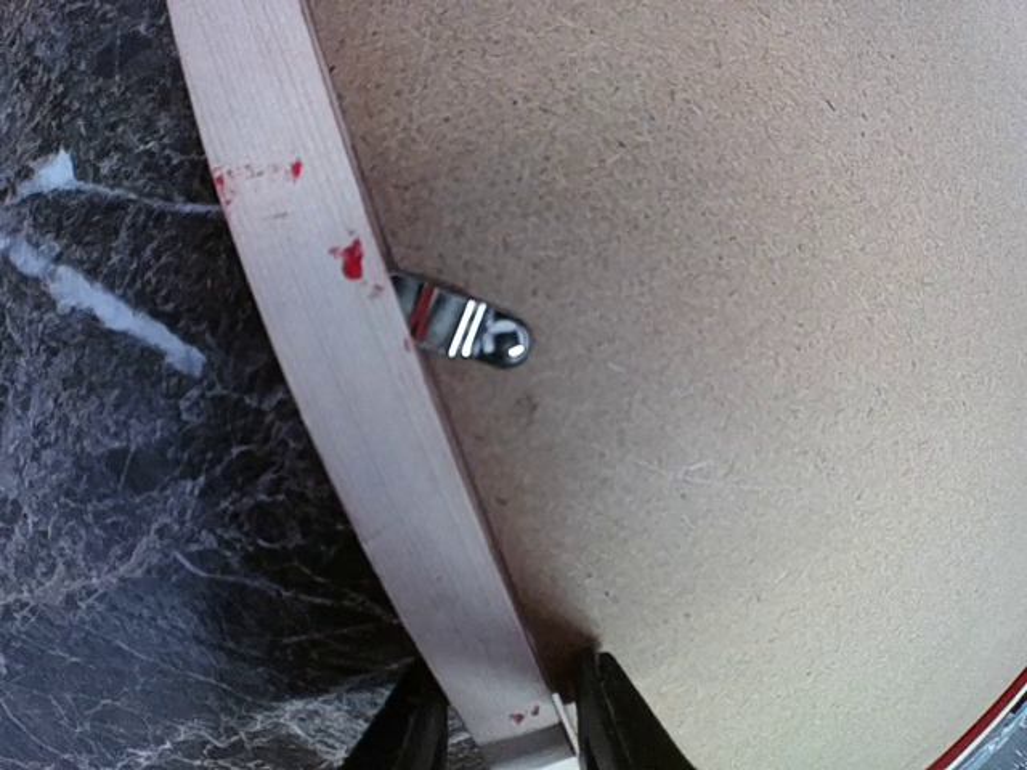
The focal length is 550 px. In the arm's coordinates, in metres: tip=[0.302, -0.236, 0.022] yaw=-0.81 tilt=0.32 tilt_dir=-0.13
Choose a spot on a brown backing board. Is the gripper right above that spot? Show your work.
Brown backing board: pixel (746, 209)
Where the gripper would land: (512, 679)
Offset right in the picture ≈ 0.043 m
Offset up in the picture ≈ 0.083 m
Picture right, in the arm's axes = (cos(yaw), sin(yaw)) = (cos(-0.81), sin(-0.81)) = (0.689, -0.724)
Picture up, in the arm's axes = (-sin(yaw), cos(yaw)) = (0.724, 0.689)
Move = offset right × picture right + offset up × picture up = 0.043 × (0.689, -0.724) + 0.083 × (0.724, 0.689) = (0.090, 0.026) m
Goal = tip + move = (0.302, -0.236) + (0.090, 0.026) = (0.392, -0.210) m
Distance to move = √(0.090² + 0.026²) = 0.094 m
Lined up (within 0.02 m)? 0.094 ≥ 0.02, so no
